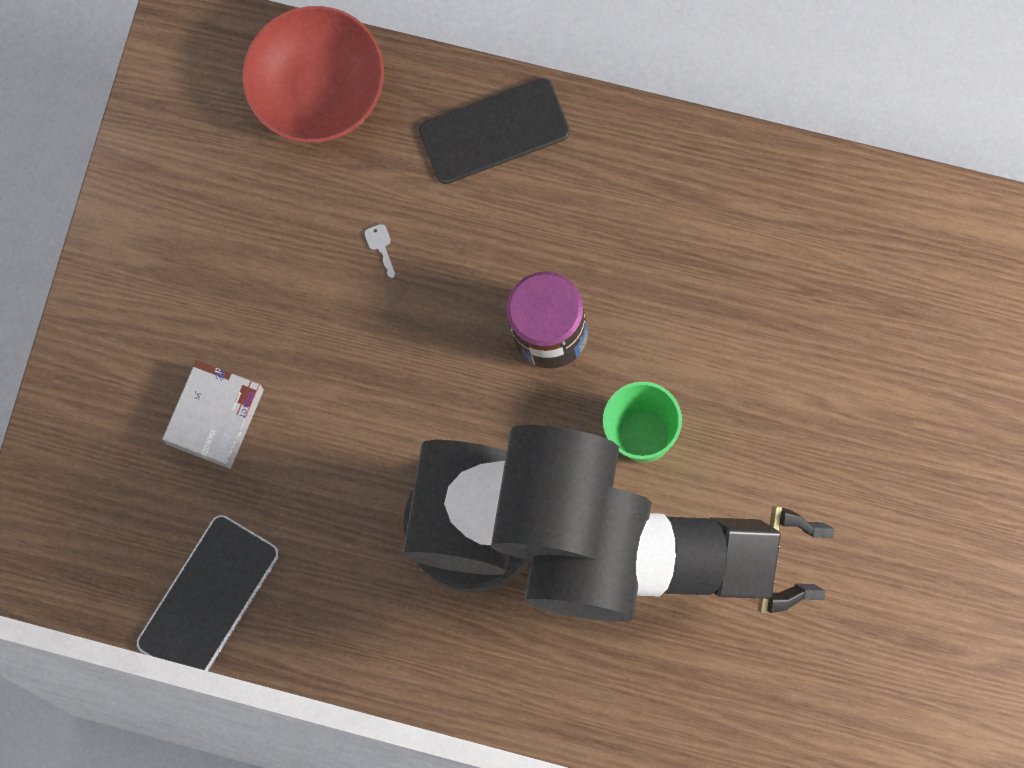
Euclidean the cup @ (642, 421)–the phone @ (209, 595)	1.5 ft.
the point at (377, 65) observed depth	10.8 ft.
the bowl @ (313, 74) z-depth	10.9 ft.
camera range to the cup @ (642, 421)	10.5 ft.
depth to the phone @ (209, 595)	10.5 ft.
